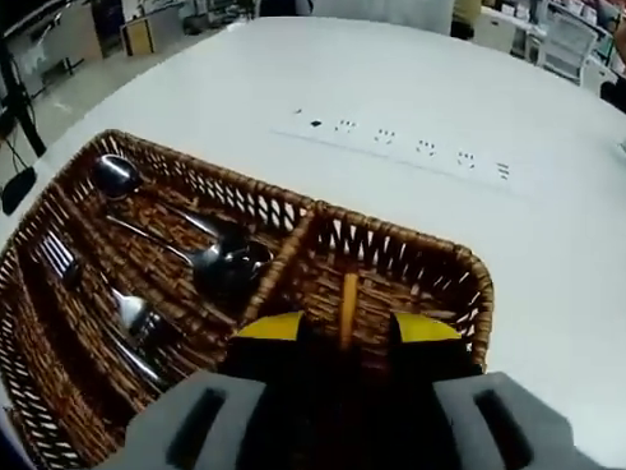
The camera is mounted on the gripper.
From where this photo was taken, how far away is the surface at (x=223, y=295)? 151 millimeters
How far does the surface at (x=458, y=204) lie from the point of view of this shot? 193 millimeters
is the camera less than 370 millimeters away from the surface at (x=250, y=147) Yes
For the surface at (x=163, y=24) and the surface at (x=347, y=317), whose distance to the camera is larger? The surface at (x=163, y=24)
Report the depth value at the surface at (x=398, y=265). 147 millimeters
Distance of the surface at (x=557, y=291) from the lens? 139 millimeters
